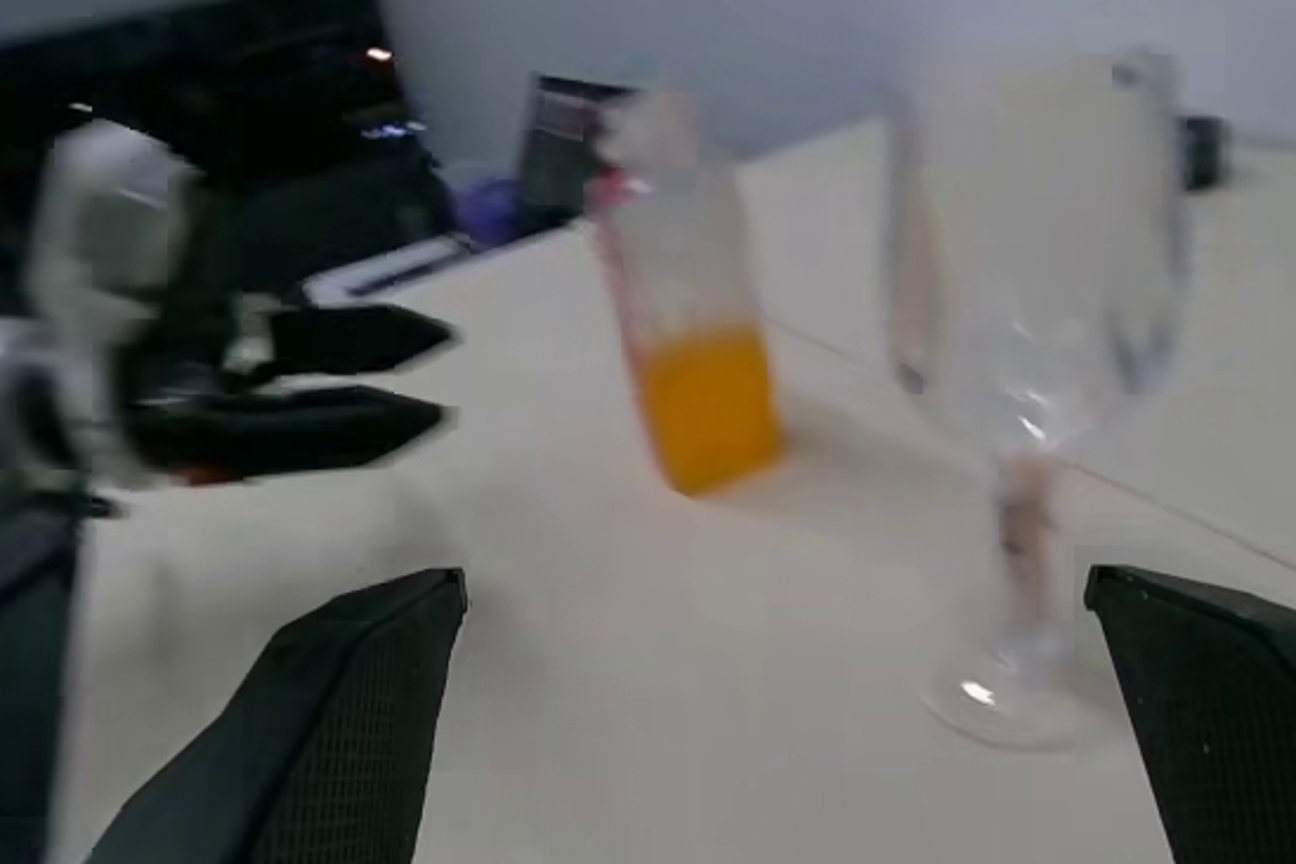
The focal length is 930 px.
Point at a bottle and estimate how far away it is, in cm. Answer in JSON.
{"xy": [666, 206], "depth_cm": 36.3}
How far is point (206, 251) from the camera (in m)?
0.310
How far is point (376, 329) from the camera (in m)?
0.366
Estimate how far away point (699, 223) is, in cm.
36.7
